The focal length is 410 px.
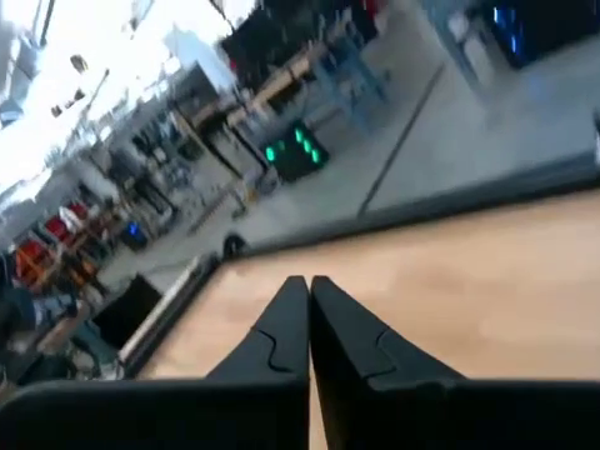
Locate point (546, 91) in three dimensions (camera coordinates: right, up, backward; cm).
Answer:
(133.1, 72.1, -226.0)

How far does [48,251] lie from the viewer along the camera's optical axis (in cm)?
483.4

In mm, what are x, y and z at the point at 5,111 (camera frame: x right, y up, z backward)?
(-3371, 1297, -4381)

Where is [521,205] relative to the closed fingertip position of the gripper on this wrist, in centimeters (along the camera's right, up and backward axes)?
(20.6, 3.7, -28.6)

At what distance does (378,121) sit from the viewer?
3730 millimetres

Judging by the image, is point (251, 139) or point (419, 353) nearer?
point (419, 353)

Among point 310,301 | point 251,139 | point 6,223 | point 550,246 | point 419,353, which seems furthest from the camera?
point 6,223

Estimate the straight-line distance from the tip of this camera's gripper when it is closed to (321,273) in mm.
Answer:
448

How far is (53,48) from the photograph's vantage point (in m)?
4.317

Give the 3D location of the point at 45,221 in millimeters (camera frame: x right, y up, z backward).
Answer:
(-3146, 39, -4783)

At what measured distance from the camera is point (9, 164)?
450.8 cm

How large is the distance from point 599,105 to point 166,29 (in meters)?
4.031

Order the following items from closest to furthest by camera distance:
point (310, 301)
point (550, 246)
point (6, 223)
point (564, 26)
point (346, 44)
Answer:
1. point (310, 301)
2. point (550, 246)
3. point (564, 26)
4. point (346, 44)
5. point (6, 223)

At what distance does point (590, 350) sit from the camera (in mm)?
262

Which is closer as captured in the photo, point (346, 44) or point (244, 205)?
point (346, 44)

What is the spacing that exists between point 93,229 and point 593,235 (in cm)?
548.8

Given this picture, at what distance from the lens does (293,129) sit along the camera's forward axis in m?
3.693

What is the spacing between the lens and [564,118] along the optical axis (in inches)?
78.34

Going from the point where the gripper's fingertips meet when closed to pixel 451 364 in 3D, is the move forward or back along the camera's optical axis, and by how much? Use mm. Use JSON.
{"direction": "forward", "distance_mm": 209}

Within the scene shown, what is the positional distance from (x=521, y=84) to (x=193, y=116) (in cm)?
322.4

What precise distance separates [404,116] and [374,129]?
13.07 inches

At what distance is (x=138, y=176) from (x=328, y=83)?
2.759 metres

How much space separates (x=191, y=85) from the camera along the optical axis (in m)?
4.444

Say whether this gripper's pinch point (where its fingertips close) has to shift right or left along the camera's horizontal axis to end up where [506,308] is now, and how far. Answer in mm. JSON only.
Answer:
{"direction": "right", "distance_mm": 157}

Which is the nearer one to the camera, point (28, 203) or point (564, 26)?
point (564, 26)

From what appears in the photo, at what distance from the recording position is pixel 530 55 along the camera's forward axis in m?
2.573

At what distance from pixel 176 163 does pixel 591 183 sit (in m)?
4.949
